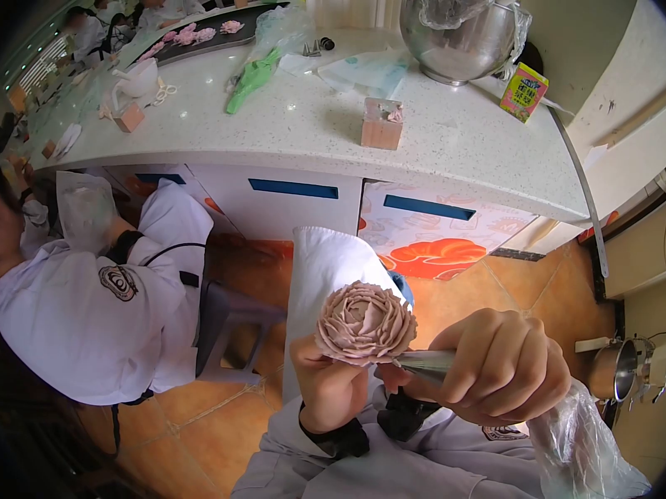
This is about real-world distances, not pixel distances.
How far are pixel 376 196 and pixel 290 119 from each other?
277mm

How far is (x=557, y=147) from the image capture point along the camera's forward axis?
1.086 feet

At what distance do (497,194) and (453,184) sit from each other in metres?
0.07

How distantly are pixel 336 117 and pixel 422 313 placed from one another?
3.146ft

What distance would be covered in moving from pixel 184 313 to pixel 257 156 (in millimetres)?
392

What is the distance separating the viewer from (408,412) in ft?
0.63

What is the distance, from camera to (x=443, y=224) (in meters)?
0.61

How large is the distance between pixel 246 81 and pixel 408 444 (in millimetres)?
618

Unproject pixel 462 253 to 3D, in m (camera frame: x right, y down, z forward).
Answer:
(0.418, 0.016, 0.754)

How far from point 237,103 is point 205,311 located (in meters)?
0.50

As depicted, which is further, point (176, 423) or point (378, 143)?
point (176, 423)

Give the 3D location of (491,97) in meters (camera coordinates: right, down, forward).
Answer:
(0.315, -0.305, 0.374)

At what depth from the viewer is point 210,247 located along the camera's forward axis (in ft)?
3.39

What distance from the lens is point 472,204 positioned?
50.0 centimetres

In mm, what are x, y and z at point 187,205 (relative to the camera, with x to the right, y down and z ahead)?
(-398, -115, 611)

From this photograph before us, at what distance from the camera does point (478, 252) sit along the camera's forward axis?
72.2cm

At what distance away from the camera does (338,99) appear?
0.36 metres

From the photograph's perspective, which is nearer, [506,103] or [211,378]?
[506,103]

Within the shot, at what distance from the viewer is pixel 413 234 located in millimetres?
695

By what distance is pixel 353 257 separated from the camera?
42.0cm
